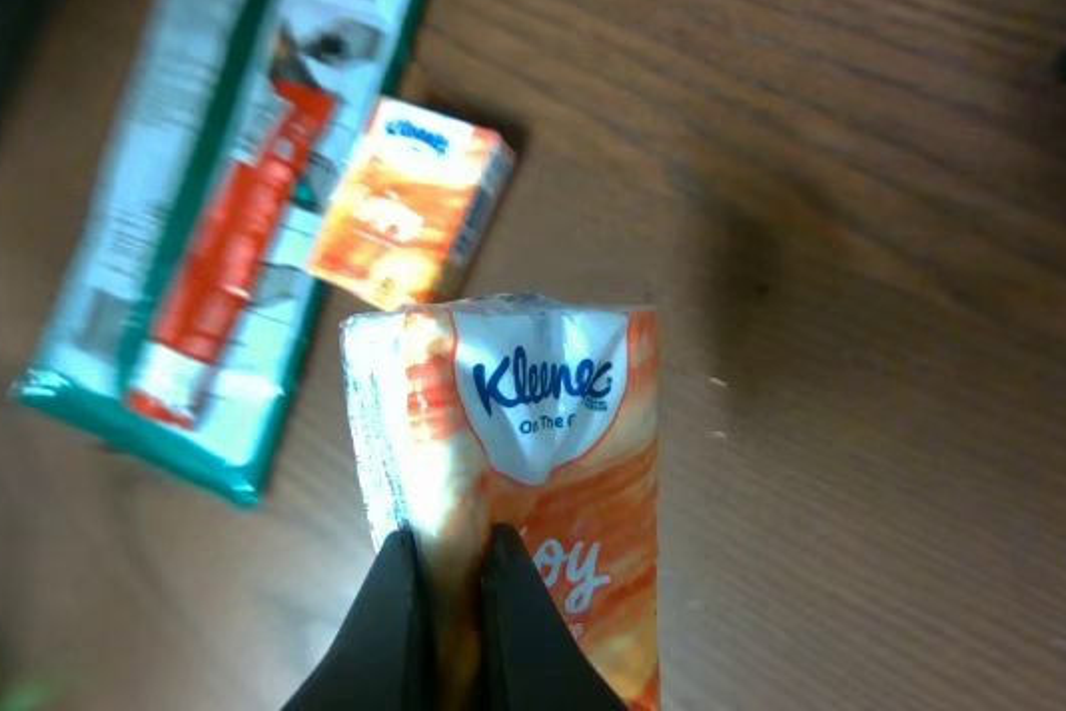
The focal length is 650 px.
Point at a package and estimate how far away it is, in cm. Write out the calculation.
Position in the image: (430, 170)
Endpoints: (344, 178), (479, 238)
Size in pixels = sqrt((479 - 344)**2 + (238 - 178)**2) = 148 px
Actual size ~ 5.6 cm
Depth = focal length * actual size / size in pixels = 650 * 5.6 / 148 = 24.6 cm
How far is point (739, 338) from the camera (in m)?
0.221
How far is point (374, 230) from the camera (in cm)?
23.8
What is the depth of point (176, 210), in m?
0.287
